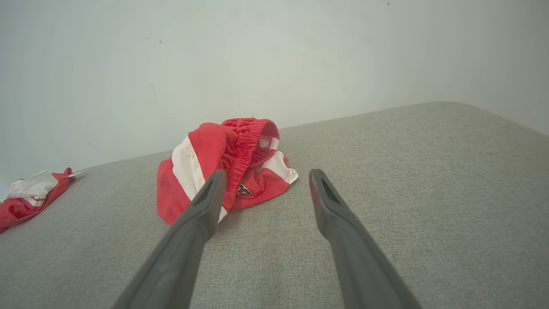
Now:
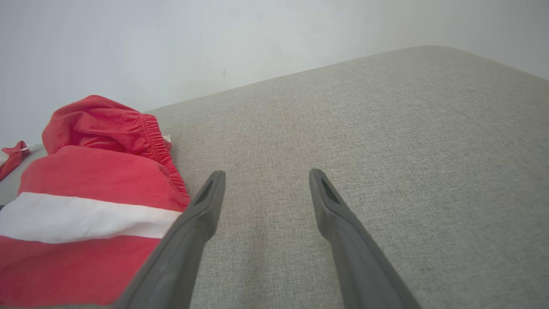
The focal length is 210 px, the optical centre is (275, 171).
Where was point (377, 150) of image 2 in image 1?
[406, 208]
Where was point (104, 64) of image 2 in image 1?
[149, 104]
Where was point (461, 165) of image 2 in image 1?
[485, 229]
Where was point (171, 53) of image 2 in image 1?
[209, 98]
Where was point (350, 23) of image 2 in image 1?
[371, 79]
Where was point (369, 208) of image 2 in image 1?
[402, 265]
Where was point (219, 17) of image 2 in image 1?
[255, 71]
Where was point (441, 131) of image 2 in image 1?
[465, 193]
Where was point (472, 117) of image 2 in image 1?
[493, 181]
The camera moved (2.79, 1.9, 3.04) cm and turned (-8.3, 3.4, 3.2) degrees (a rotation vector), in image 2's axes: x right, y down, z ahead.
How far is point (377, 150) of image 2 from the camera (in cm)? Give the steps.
In image 1: (406, 208)
Lens distortion: small
Without the rotation = (406, 208) rotated by (8.3, -3.4, -3.2) degrees = (389, 170)
Disparity in y = 170 − 150 = 20 px
Pixels from centre = 170 − 171 = -1 px
Depth = (focal length × move down − pixels from centre × move ahead) / disparity = (210 × 1.9 − (-1) × 3.04) / 20 = (399 − (-3.04)) / 20 = 402.04 / 20 = 20.1 cm
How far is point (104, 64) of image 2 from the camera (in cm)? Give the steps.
In image 1: (149, 104)
Lens distortion: too large to triangulate
Depth ≈ 55.6 cm
